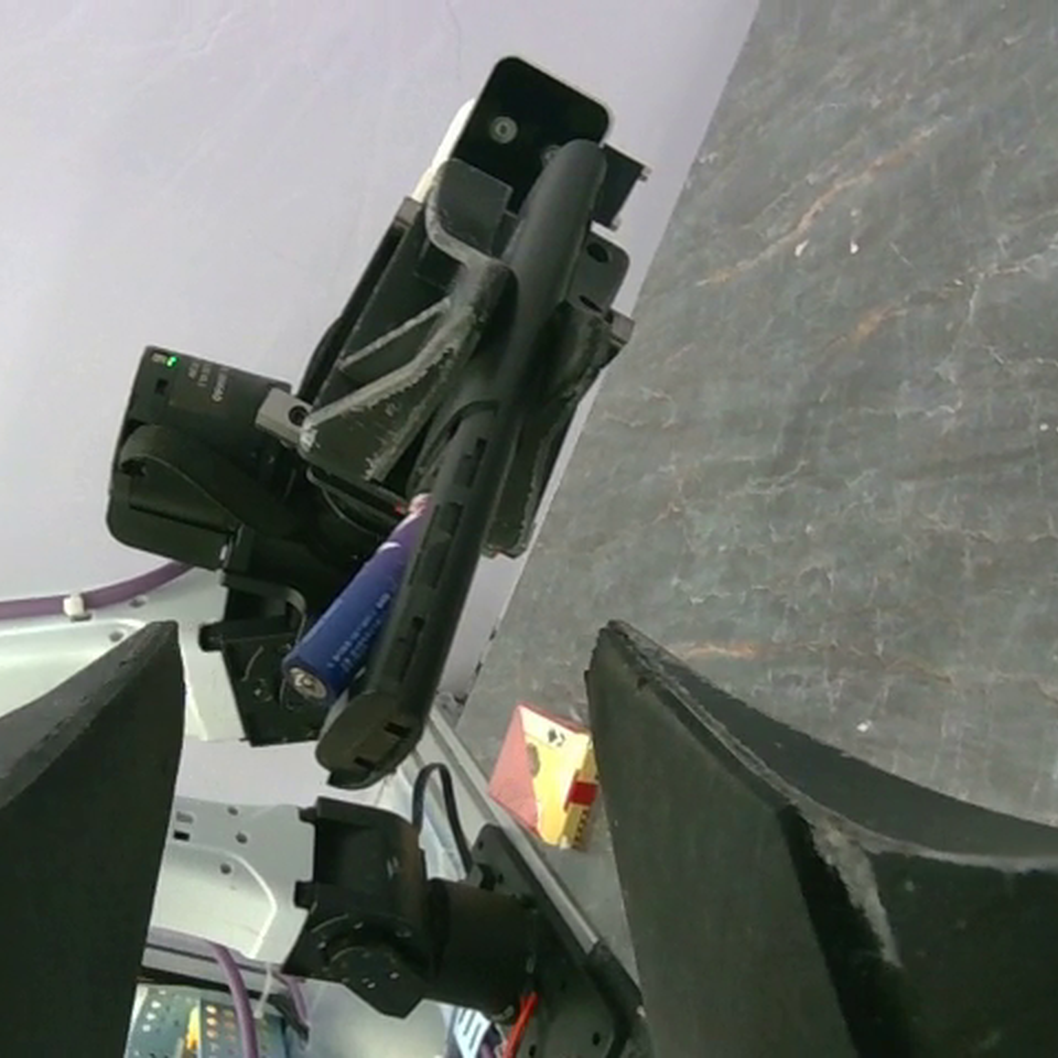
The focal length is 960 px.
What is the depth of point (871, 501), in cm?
41.7
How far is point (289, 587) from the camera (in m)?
0.34
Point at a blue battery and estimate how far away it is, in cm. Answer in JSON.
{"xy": [327, 660], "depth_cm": 14.6}
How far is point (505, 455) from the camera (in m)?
0.16
